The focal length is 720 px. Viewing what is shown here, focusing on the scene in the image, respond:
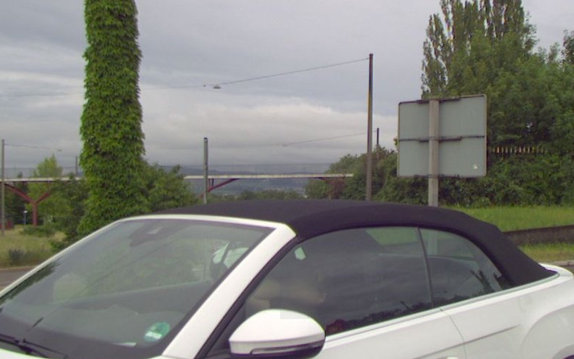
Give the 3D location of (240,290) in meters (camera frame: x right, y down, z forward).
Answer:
(-0.25, 0.59, 3.92)

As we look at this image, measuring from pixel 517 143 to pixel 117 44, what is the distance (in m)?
24.1

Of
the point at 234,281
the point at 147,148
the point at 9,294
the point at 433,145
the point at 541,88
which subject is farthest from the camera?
the point at 541,88

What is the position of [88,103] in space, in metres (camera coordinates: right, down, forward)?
(-3.94, -1.44, 14.41)

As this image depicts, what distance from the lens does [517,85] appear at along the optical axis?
109 ft

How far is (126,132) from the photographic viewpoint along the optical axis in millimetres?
14339

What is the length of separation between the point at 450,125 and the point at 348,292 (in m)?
10.3

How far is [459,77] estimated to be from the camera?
40112mm

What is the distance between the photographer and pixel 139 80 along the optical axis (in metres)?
14.9

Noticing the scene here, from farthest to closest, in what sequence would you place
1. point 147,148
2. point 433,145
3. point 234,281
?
point 147,148 > point 433,145 > point 234,281

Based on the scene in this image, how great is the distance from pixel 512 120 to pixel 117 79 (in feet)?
77.6

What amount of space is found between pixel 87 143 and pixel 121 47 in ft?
6.50

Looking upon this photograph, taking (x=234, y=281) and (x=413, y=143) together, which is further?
(x=413, y=143)

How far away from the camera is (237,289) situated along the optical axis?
3.90 m

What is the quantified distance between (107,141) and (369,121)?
2990 centimetres

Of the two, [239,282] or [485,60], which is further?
[485,60]

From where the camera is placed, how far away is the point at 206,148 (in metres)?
16.6

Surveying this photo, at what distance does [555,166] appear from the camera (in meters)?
32.7

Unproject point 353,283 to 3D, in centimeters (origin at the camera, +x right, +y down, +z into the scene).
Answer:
(38, 58, 409)

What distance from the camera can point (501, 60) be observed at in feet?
126

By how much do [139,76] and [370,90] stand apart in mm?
29282

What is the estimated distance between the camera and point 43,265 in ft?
10.7

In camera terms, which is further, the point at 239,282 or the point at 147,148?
the point at 147,148
